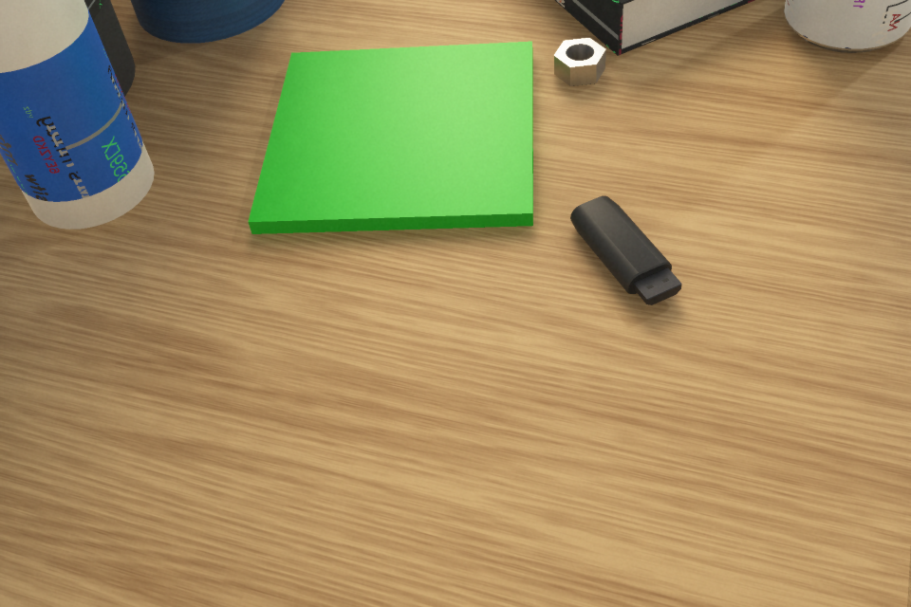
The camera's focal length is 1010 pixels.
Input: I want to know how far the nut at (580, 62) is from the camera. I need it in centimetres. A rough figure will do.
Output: ~43cm
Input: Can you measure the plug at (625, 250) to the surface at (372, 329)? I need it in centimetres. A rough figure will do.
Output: ~9cm
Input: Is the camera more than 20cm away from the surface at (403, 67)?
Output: yep
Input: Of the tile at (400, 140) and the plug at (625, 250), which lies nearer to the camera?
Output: the plug
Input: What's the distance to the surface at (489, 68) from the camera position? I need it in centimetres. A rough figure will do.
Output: ~44cm
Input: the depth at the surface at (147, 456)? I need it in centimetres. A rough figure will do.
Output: ~33cm
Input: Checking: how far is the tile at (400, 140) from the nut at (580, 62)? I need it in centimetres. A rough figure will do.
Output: ~8cm
